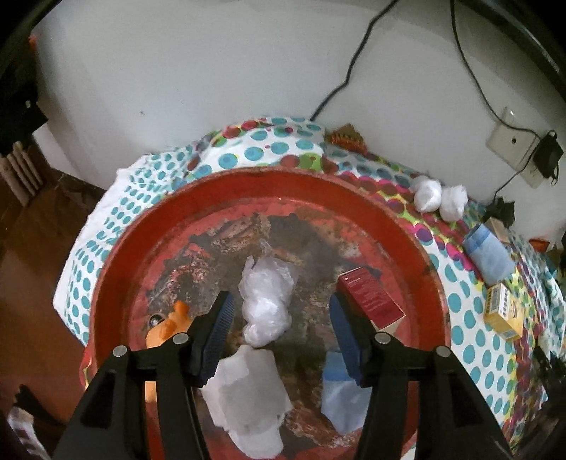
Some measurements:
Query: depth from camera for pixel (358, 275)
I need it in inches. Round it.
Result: ~7 in.
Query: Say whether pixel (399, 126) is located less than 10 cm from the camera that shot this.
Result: No.
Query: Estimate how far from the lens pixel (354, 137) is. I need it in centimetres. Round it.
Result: ~31 cm.
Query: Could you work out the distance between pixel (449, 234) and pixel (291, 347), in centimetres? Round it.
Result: ~27 cm.
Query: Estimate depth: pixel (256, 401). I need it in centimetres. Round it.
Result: ~11 cm.
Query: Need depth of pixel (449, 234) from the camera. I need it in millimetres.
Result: ~249 mm.
